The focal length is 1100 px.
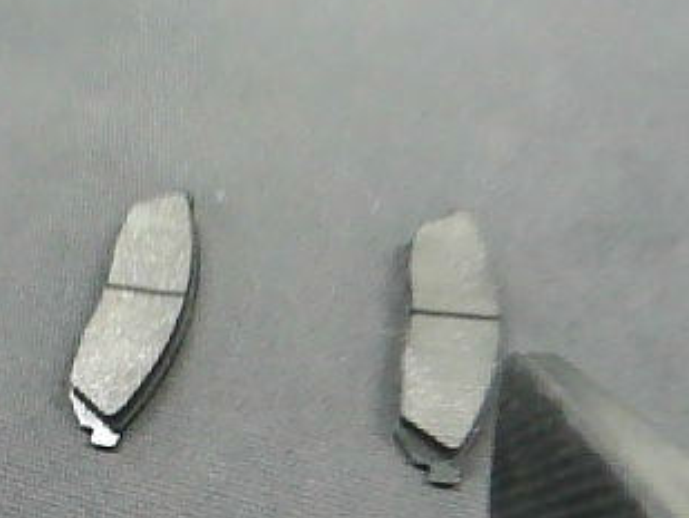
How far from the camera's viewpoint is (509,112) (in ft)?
1.638

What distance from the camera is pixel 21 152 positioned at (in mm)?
479

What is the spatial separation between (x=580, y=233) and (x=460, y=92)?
0.291ft

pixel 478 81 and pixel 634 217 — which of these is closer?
pixel 634 217

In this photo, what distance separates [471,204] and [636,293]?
7.3 cm

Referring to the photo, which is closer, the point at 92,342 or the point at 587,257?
the point at 92,342

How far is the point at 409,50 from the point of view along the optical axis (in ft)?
1.708

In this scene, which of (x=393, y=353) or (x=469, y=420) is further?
(x=393, y=353)

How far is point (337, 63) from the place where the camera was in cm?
51.4

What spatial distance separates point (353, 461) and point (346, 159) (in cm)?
13.8

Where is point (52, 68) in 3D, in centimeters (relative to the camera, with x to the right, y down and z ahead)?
(-13.9, -9.1, 50.9)

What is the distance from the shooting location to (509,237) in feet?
1.510

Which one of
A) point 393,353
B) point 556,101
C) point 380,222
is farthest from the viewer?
point 556,101

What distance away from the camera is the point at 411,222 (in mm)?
463

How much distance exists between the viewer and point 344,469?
15.85 inches

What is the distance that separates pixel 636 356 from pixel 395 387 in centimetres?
9.1

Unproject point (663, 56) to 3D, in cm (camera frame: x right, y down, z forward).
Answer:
(14.6, -9.4, 52.2)

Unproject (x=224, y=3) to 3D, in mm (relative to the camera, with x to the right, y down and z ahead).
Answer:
(-59, -127, 536)

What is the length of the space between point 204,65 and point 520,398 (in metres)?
0.420

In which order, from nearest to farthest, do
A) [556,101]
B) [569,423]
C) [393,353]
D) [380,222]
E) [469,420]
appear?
[569,423]
[469,420]
[393,353]
[380,222]
[556,101]

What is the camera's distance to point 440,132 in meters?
0.492

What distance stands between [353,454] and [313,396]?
0.027 metres

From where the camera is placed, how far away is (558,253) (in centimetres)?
45.7
